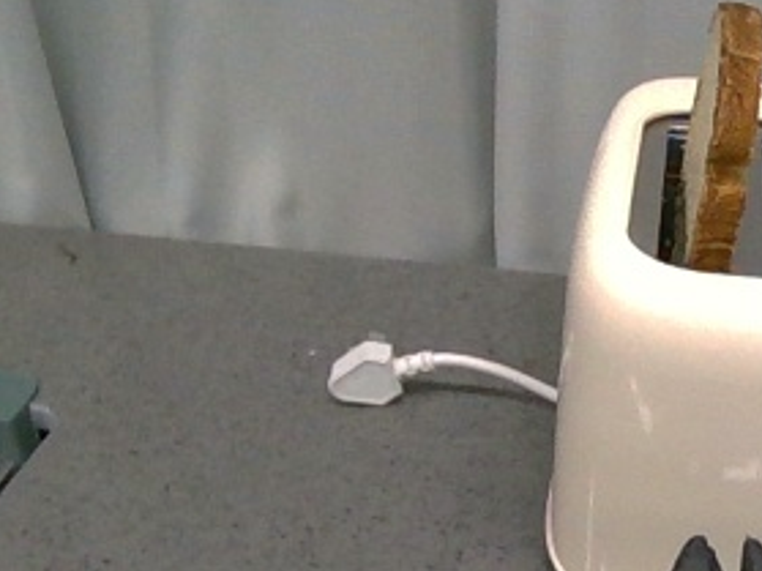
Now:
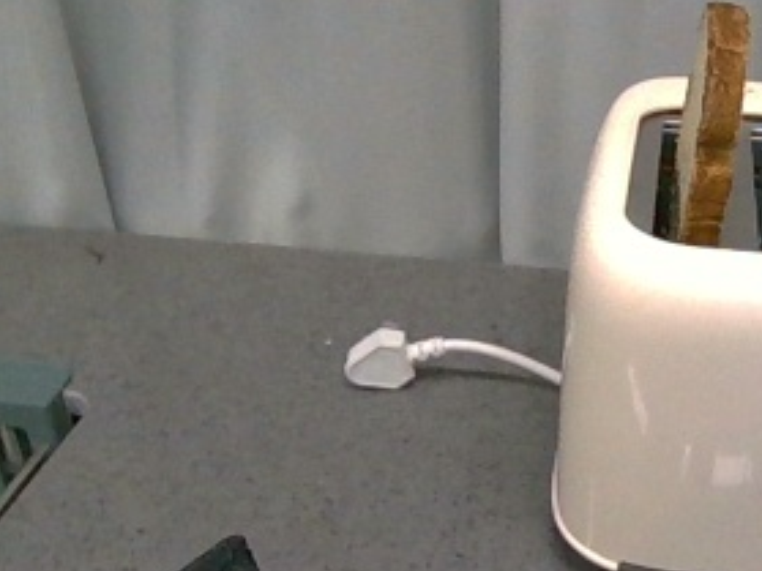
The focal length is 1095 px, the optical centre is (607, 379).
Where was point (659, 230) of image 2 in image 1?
[664, 246]
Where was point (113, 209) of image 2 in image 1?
[88, 205]
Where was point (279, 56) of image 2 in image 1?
[262, 47]
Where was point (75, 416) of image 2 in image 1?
[42, 432]
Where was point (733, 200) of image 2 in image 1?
[745, 221]
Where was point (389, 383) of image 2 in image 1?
[375, 399]
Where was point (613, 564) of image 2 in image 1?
out of view
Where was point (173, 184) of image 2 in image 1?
[151, 180]
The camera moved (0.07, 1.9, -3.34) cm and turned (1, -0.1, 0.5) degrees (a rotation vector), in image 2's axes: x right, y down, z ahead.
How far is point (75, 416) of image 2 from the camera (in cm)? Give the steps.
Same point in image 1: (42, 432)
Lens distortion: small
Without the rotation = (42, 432) rotated by (-1, 0.1, -0.5) degrees = (44, 456)
Shift in y = 456 - 416 = 40 px
Pixels from centre = 456 - 379 = 77 px
Depth = (focal length × move down - pixels from centre × move ahead) / shift = (1095 × 1.9 - 77 × (-3.34)) / 40 = (2080.5 - (-257.18)) / 40 = 2337.68 / 40 = 58.4 cm
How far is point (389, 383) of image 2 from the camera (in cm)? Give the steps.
Same point in image 1: (375, 399)
Lens distortion: small
Without the rotation = (375, 399) rotated by (-1, 0.1, -0.5) degrees = (377, 420)
Shift in y = 420 - 383 = 37 px
Pixels from centre = 420 - 379 = 41 px
Depth = (focal length × move down - pixels from centre × move ahead) / shift = (1095 × 1.9 - 41 × (-3.34)) / 37 = (2080.5 - (-136.94)) / 37 = 2217.44 / 37 = 59.9 cm
